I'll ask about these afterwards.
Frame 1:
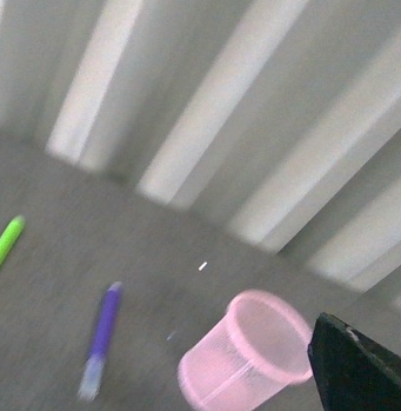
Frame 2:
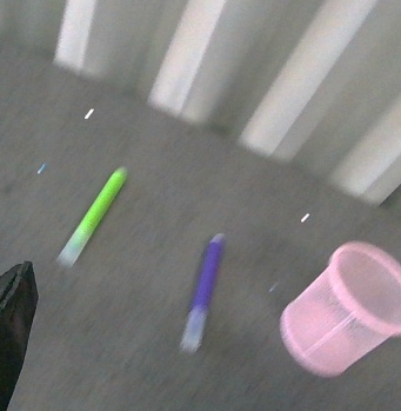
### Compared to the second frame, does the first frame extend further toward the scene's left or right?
right

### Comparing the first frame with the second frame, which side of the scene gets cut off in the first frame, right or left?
left

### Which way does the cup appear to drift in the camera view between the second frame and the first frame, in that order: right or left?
left

